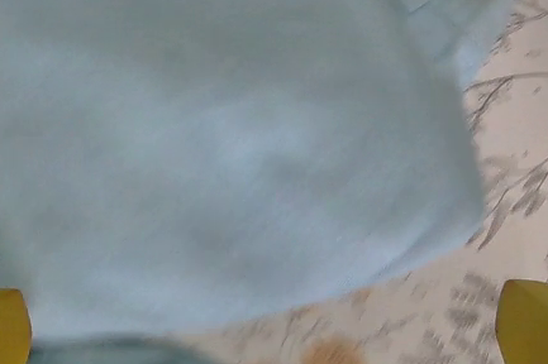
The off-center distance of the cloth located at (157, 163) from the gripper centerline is 0.03 m to the left.
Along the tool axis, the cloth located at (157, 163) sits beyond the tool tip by 0.08 m.
